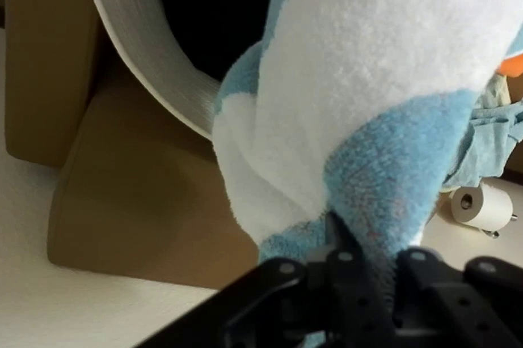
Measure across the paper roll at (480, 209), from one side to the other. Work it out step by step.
Actual size ≈ 11.5 cm
Edge pixels: (476, 227), (488, 185)
Size in pixels = √((488 - 476)² + (227 - 185)²) = 44 px
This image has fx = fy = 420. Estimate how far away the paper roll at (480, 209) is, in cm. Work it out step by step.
Distance = focal length · actual size / size in pixels = 420 · 11.5 / 44 = 109.8 cm
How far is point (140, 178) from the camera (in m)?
0.547
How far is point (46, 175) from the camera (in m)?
0.674
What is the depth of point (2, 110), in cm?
75.8
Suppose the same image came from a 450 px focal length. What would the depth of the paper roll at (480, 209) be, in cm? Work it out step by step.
Distance = focal length · actual size / size in pixels = 450 · 11.5 / 44 = 117.6 cm
